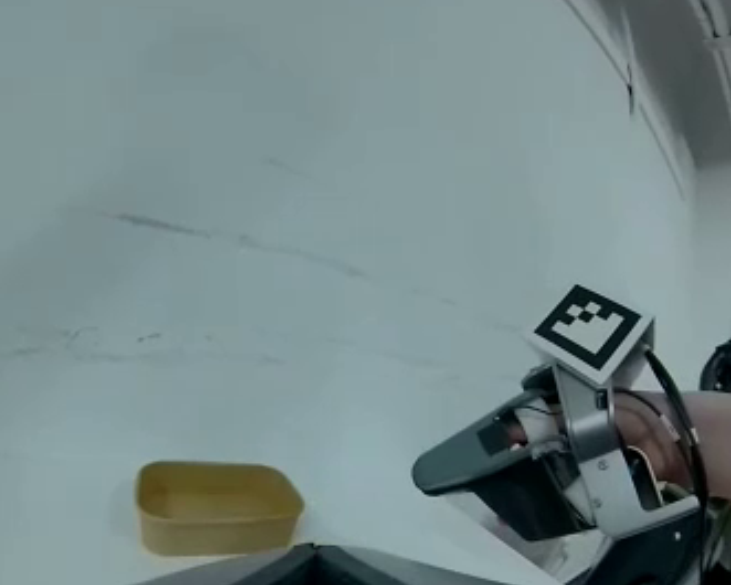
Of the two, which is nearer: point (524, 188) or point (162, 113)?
point (162, 113)

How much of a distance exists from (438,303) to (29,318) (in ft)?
1.954

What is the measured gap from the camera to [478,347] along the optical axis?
0.654 meters

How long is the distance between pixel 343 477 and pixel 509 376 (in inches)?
17.75

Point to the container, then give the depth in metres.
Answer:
(217, 504), 0.304 metres

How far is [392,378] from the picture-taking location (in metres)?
0.540

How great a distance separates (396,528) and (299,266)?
0.380m

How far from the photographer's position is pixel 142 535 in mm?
204

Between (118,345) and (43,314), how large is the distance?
0.320ft

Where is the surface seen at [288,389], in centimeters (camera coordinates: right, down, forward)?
(-10.7, 13.3, 44.1)

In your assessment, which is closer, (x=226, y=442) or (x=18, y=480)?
(x=18, y=480)

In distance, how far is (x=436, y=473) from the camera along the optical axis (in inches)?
8.59

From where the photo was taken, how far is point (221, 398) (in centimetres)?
39.0

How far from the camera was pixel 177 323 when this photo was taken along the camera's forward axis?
0.368 meters

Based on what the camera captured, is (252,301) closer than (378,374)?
Yes

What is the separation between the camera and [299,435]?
447mm

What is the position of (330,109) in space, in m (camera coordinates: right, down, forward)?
(-0.044, -0.267, 0.482)

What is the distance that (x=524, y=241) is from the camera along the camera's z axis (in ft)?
2.398
